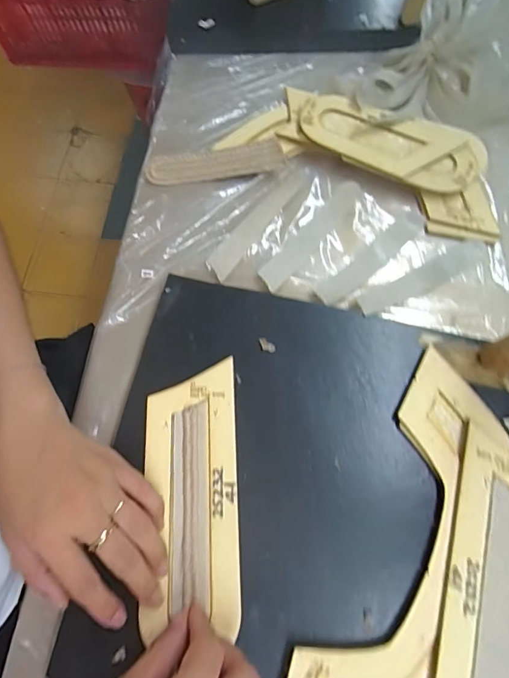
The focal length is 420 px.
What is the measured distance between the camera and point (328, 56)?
47.6cm

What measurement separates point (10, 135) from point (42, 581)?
6.350 feet

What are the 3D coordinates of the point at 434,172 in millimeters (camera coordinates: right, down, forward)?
(176, -166, 413)

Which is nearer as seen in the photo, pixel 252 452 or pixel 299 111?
pixel 252 452

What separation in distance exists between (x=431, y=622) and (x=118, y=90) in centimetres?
173.8

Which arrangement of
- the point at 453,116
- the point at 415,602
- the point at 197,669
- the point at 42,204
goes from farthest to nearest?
the point at 42,204 > the point at 453,116 > the point at 415,602 > the point at 197,669

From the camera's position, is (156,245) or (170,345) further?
(156,245)

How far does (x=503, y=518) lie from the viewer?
0.310 meters

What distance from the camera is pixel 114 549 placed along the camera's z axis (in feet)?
0.872

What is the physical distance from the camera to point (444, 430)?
1.084 ft

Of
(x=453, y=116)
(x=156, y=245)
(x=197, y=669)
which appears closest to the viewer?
(x=197, y=669)

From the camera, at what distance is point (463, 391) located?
1.120ft

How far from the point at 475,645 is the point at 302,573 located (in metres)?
0.111

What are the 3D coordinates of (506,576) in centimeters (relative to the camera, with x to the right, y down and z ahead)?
(16.5, 15.5, 30.3)

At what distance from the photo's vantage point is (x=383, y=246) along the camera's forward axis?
1.334ft

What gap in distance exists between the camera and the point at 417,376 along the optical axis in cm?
34.1

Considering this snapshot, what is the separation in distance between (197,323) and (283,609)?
0.706 ft

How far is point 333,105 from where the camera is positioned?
0.426 m

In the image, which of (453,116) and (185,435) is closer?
(185,435)

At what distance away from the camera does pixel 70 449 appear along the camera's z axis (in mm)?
283

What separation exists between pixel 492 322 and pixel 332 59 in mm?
349

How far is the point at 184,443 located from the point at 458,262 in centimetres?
30.1

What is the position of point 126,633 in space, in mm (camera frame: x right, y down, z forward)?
(-87, 195, 291)
